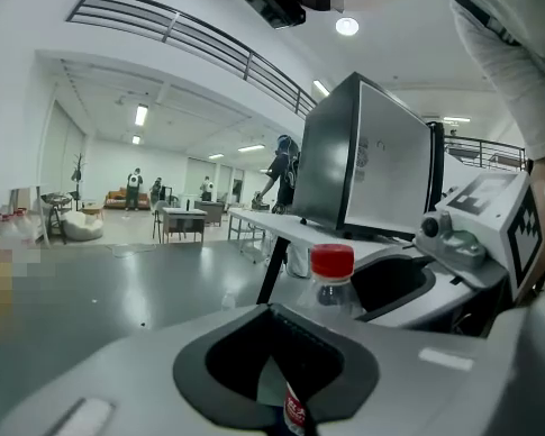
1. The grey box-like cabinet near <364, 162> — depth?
The grey box-like cabinet near <364, 162> sits 2.2 feet from the camera.
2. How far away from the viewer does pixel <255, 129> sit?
Pixel <255, 129> has a depth from the camera of 13.5 feet.
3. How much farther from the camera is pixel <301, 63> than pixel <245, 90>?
Subtracting the depth of pixel <245, 90> from that of pixel <301, 63> gives 3.9 feet.
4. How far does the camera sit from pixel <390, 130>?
From where the picture was taken, pixel <390, 130> is about 2.0 feet away.
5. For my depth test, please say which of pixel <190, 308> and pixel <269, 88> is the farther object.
Of the two, pixel <190, 308> and pixel <269, 88>, the farther is pixel <269, 88>.
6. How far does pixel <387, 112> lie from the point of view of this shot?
The camera sees pixel <387, 112> at a depth of 1.6 feet.
